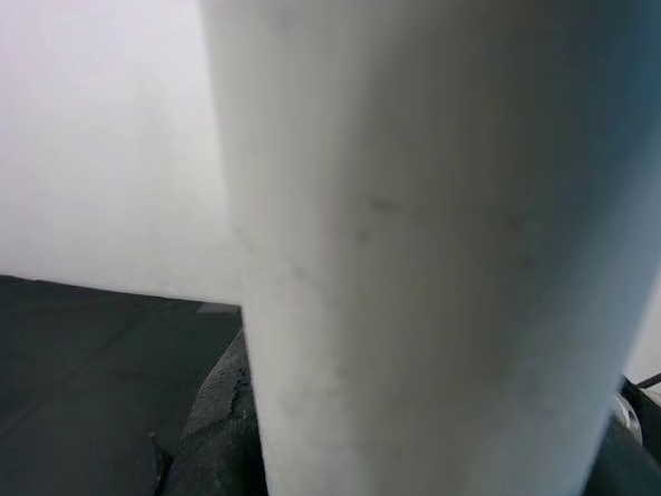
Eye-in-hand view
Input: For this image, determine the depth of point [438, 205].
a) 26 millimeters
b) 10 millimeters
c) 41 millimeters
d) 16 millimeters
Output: c) 41 millimeters
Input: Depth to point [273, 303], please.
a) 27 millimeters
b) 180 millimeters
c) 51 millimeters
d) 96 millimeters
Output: c) 51 millimeters
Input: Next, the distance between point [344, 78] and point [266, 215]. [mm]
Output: 17 millimeters
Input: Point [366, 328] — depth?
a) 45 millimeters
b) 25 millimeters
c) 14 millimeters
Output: a) 45 millimeters
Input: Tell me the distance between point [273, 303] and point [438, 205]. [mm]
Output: 22 millimeters
